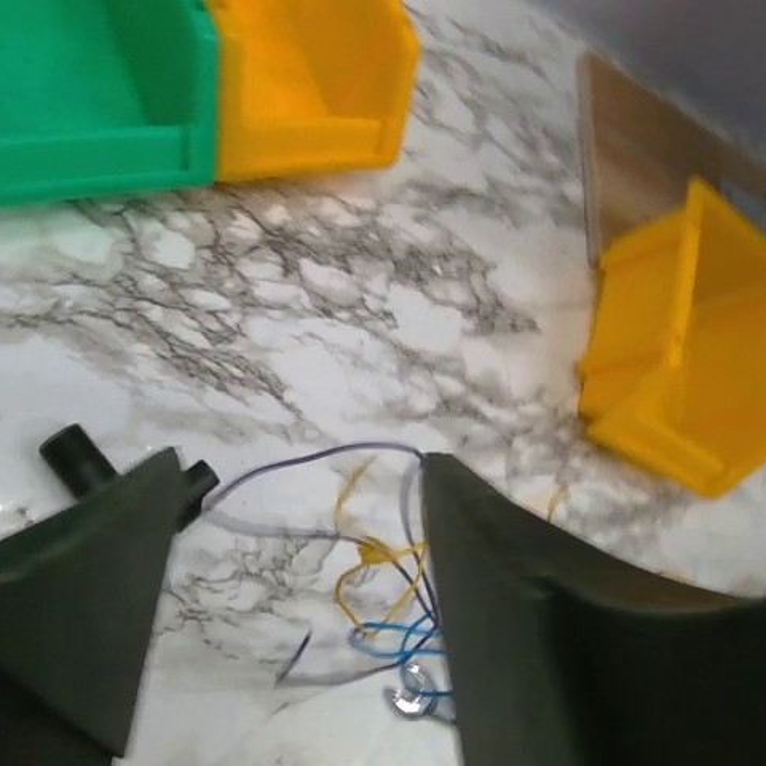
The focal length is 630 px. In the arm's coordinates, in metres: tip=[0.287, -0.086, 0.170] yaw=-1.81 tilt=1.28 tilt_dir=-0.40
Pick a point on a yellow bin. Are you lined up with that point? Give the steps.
Yellow bin: at (682, 410)
Spot straight below the gripper: (154, 543)
Error right in the picture ≈ 0.381 m
Error up in the picture ≈ 0.120 m
Picture right, in the arm's axes = (cos(yaw), sin(yaw)) = (cos(-1.81), sin(-1.81)) = (-0.237, -0.972)
Picture up, in the arm's axes = (-sin(yaw), cos(yaw)) = (0.972, -0.237)
Move = error right × picture right + error up × picture up = 0.381 × (-0.237, -0.972) + 0.120 × (0.972, -0.237) = (0.026, -0.399) m
Target = tip + move = (0.287, -0.086) + (0.026, -0.399) = (0.313, -0.485) m
Length of the move = √(0.026² + (-0.399)²) = 0.400 m
Lined up (within 0.02 m)? 0.400 ≥ 0.02, so no
